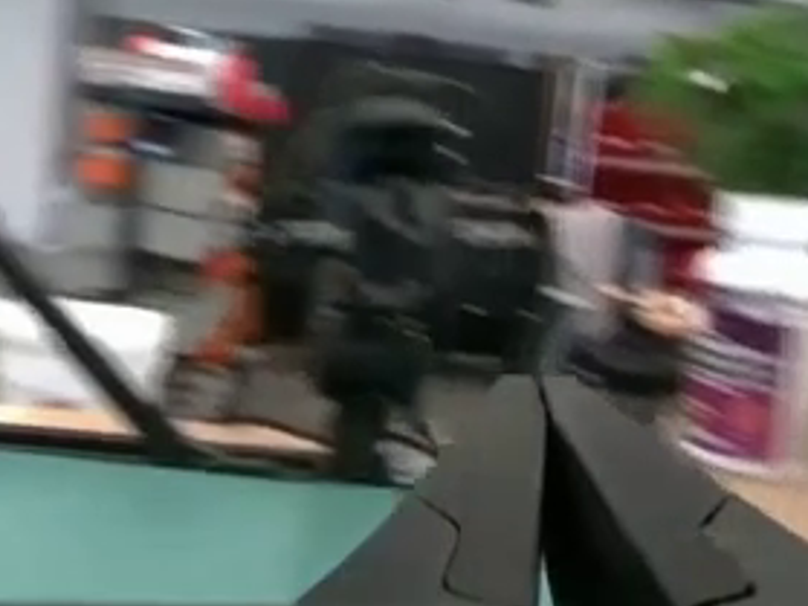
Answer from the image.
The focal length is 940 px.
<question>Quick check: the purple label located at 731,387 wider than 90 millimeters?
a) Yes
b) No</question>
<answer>b)</answer>
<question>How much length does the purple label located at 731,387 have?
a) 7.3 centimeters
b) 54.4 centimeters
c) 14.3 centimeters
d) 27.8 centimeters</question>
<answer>a)</answer>
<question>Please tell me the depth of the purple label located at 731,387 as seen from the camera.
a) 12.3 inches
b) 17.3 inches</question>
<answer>b)</answer>
